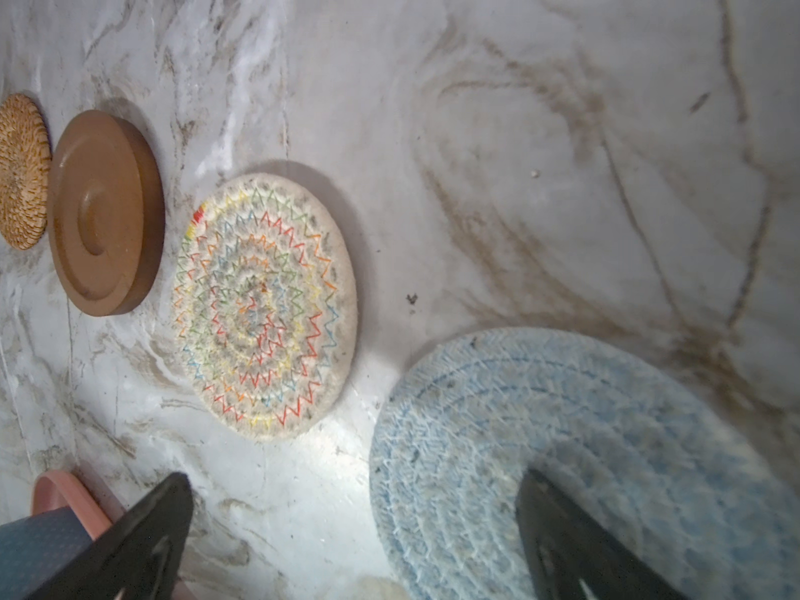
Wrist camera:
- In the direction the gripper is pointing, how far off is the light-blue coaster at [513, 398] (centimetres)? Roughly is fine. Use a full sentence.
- For the fingertips to be even with the light-blue coaster at [513, 398], the arm must advance 1 cm.
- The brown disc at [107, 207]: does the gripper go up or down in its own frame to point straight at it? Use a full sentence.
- In gripper coordinates, the vertical direction toward the brown disc at [107, 207] is up.
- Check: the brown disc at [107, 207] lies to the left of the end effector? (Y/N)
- Y
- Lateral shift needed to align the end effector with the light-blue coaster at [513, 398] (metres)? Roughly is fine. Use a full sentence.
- The lateral shift required before the jaws line up with the light-blue coaster at [513, 398] is 0.05 m to the right.
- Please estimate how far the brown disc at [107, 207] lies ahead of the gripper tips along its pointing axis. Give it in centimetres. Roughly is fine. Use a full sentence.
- Along the gripper's pointing direction, the brown disc at [107, 207] lies ahead of the fingertips by 13 cm.
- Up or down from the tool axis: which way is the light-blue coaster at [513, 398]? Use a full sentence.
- In the end effector's frame, the vertical direction toward the light-blue coaster at [513, 398] is up.
